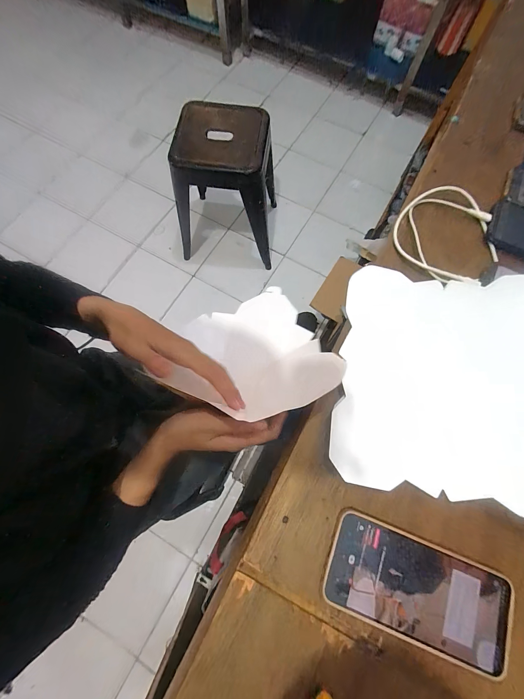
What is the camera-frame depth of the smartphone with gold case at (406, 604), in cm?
25.6
